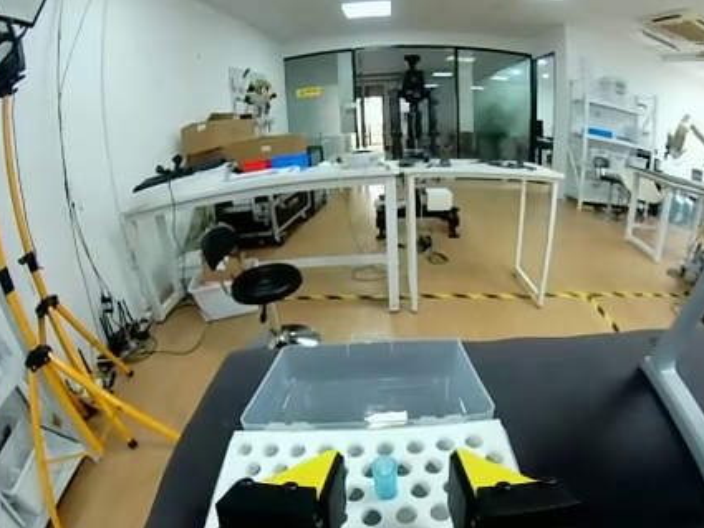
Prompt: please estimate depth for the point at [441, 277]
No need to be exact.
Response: 2.2 meters

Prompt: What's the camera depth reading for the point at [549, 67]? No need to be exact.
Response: 4.1 meters

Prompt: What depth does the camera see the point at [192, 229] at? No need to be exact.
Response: 2.7 meters

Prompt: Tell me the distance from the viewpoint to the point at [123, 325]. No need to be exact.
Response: 1.9 meters

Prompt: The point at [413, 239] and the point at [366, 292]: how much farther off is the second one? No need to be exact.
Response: 0.4 meters

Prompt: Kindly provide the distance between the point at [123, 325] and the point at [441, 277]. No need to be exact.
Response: 2.1 meters

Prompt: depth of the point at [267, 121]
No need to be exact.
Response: 4.5 meters

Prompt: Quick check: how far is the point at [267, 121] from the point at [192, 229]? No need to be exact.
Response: 2.4 meters

